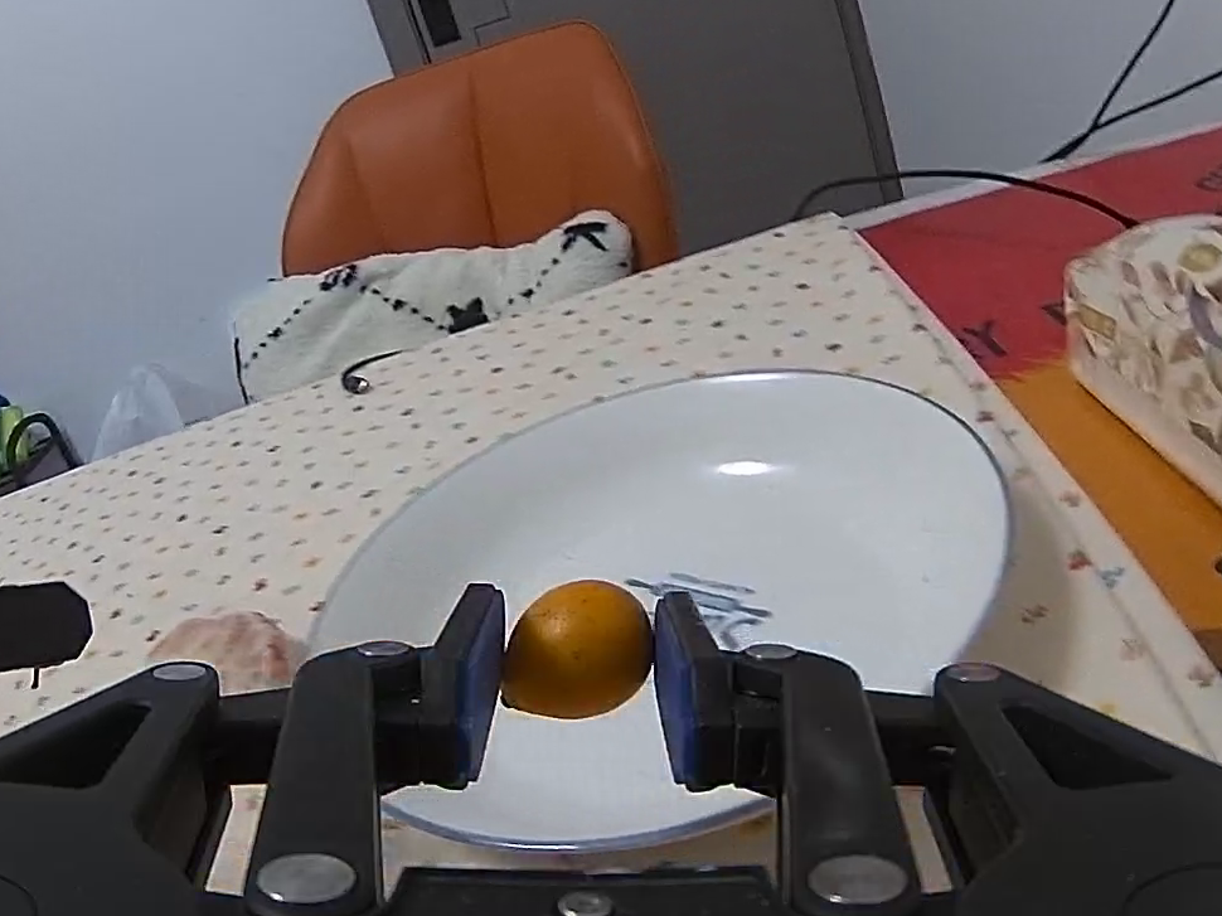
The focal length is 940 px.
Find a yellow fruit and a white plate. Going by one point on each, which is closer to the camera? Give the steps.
Yellow fruit: at (582, 652), depth: about 12.5 cm
White plate: at (834, 515), depth: about 29.3 cm
Comparison: 12.5 < 29.3
Closer: yellow fruit
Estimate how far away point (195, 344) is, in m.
1.882
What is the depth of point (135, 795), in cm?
6.4
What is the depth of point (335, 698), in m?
0.085
